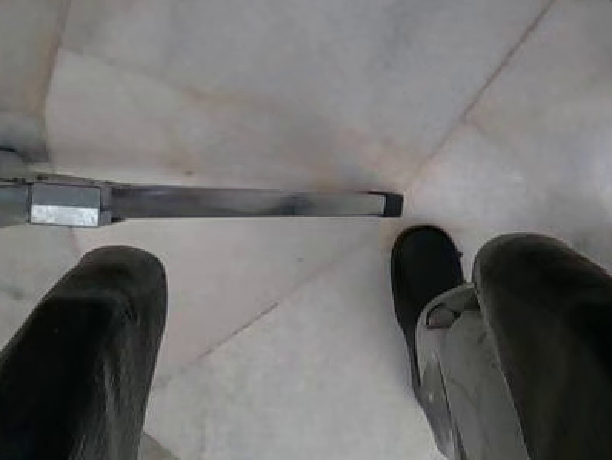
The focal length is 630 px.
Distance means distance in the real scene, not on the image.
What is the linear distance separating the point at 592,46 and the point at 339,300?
1.132ft

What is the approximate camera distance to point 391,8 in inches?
24.07

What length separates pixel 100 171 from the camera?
25.57 inches

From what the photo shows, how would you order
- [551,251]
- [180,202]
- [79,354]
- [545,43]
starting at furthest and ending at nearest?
[545,43], [180,202], [551,251], [79,354]

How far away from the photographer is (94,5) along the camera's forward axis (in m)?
0.633

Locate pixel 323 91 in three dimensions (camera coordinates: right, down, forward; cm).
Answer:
(1.8, -13.7, 62.4)

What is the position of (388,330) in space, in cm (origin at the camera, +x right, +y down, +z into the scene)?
(8.4, 10.2, 64.0)

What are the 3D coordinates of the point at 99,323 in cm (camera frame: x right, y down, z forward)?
(-2.4, 1.1, 7.0)

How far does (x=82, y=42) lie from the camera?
638 millimetres

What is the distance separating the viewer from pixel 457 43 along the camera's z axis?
610mm

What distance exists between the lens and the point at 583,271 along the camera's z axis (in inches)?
3.33

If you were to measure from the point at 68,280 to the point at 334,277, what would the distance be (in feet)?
1.843

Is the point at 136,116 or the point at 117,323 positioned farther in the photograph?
the point at 136,116

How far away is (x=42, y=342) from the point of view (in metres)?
0.066

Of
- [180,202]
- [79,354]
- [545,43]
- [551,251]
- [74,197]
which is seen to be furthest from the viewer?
[545,43]

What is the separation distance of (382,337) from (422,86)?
0.254 m

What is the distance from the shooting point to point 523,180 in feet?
2.031

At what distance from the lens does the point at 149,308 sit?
0.089m

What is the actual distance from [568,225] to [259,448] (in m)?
0.391

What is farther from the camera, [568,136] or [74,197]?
[568,136]

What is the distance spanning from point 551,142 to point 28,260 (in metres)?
0.553

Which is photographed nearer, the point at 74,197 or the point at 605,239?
the point at 74,197

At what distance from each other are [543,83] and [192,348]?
0.441 metres
